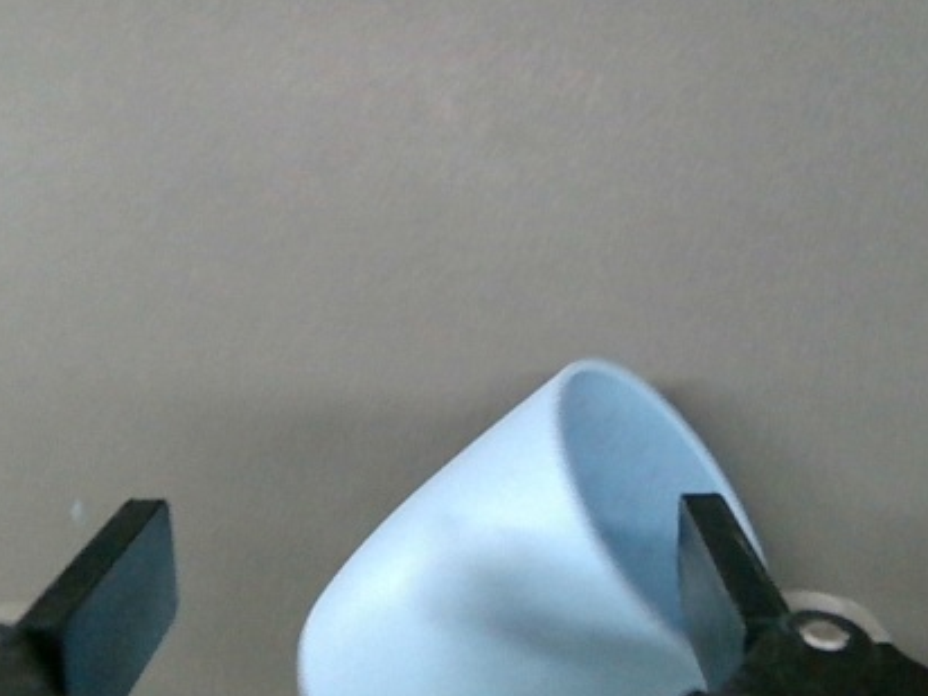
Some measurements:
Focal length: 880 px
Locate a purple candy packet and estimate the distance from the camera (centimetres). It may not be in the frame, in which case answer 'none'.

none

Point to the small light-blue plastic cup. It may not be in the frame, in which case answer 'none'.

(512,598)

